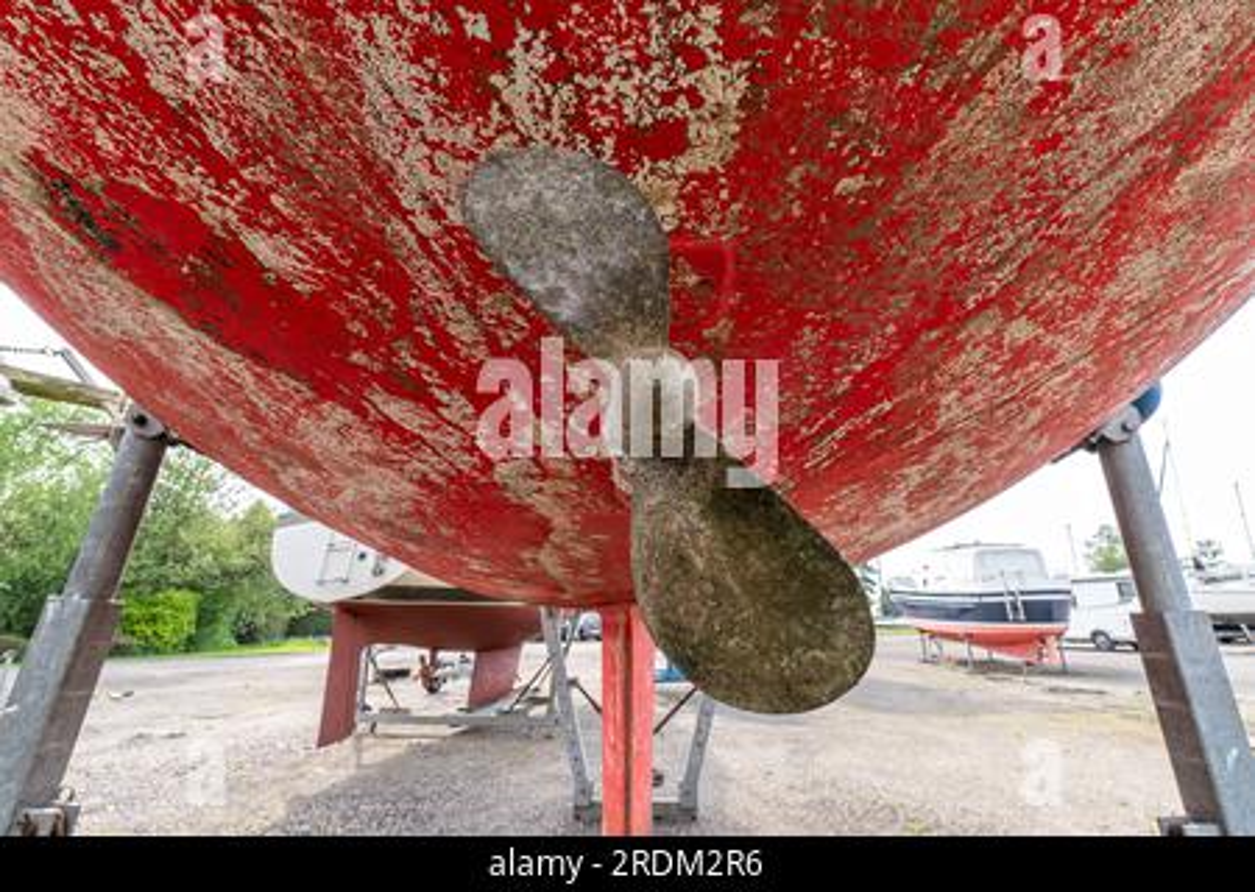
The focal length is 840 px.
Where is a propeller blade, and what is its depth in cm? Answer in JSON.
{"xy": [681, 505], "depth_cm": 57.7}
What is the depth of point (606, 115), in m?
0.579
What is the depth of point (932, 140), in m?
0.594
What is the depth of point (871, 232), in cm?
61.9
